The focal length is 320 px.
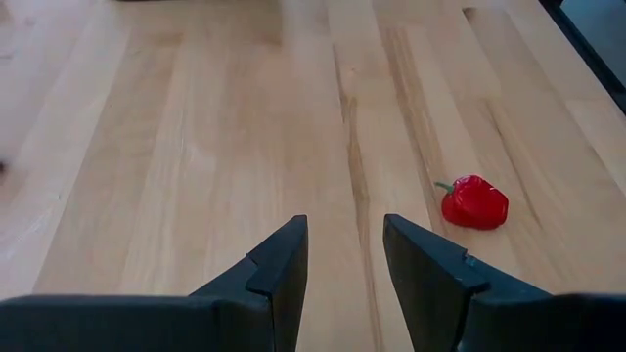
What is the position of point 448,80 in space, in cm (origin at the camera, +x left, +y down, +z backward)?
(-11.4, -8.5, -27.1)

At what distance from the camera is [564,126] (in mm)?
247

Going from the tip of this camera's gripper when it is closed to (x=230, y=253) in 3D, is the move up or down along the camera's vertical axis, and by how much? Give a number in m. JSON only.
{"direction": "down", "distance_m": 0.025}

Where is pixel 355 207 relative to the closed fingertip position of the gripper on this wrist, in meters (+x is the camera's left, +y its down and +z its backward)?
(-0.016, -0.001, -0.096)

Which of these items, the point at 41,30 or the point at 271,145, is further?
the point at 41,30

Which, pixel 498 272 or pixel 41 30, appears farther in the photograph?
pixel 41 30

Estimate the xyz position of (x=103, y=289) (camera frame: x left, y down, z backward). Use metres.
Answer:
(0.118, 0.061, -0.175)

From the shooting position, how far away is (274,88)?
0.854 ft

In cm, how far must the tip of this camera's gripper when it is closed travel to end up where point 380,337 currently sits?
8.9

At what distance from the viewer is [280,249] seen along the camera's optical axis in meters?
0.08

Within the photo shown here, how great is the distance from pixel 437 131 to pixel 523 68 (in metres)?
0.12

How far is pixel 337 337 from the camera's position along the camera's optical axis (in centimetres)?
16.5

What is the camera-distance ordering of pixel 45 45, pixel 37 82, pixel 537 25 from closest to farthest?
pixel 37 82 → pixel 45 45 → pixel 537 25

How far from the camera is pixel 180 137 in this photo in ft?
0.76

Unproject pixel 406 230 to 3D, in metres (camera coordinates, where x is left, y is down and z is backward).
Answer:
(-0.026, 0.015, -0.091)

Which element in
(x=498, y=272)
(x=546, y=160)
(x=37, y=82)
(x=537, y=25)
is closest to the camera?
(x=498, y=272)

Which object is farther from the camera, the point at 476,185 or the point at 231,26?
the point at 231,26

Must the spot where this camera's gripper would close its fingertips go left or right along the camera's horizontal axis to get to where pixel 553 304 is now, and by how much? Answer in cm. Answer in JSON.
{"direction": "right", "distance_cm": 2.0}

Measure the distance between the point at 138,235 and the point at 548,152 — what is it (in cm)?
28.9

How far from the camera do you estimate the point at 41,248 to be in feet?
0.61

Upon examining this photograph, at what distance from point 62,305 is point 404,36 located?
0.33 m

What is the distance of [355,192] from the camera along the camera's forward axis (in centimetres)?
21.1

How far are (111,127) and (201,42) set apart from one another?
113mm

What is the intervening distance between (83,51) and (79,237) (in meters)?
0.18

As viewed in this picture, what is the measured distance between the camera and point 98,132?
0.760 ft

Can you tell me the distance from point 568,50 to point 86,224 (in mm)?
425

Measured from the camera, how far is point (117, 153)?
223 mm
